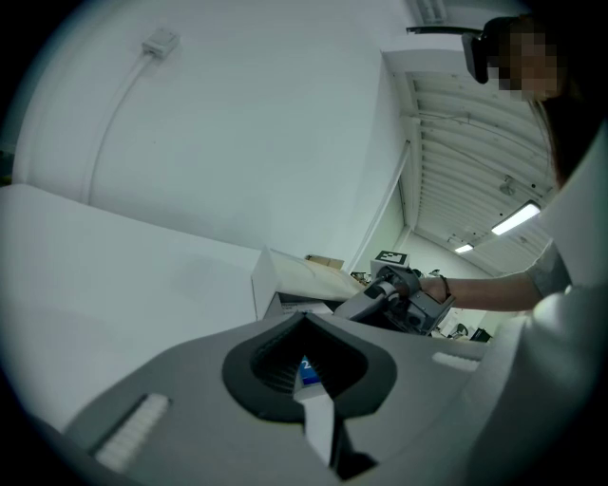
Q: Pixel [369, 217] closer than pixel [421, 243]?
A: Yes.
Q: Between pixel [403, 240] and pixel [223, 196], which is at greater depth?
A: Pixel [403, 240].
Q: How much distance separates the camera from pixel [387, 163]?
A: 121 cm.
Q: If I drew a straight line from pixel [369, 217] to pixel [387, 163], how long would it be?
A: 59 cm.
